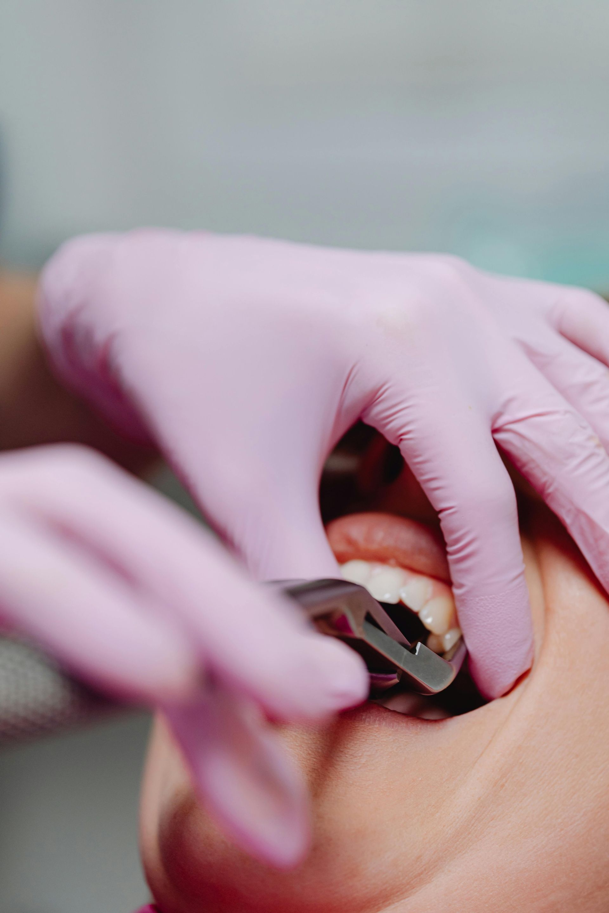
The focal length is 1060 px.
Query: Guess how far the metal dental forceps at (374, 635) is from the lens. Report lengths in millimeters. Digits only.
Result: 254
